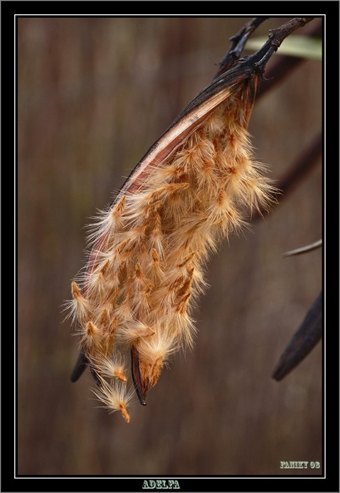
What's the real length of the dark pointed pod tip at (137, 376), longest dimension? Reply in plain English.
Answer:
At its longest, the dark pointed pod tip at (137, 376) measures roughly 1.7cm.
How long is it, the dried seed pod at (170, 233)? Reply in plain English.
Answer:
The true length of the dried seed pod at (170, 233), not its pixel size, is 11.0cm.
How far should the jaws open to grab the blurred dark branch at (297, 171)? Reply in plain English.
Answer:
In reality, the blurred dark branch at (297, 171) is 0.7cm wide.
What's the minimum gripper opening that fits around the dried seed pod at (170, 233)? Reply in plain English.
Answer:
For the dried seed pod at (170, 233), the width is 3.2cm.
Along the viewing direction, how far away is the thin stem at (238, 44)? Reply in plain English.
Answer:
The camera is separated from the thin stem at (238, 44) by 23.7cm.
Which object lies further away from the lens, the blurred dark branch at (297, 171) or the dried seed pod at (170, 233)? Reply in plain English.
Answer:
Between the blurred dark branch at (297, 171) and the dried seed pod at (170, 233), the more distant from the lens is the blurred dark branch.
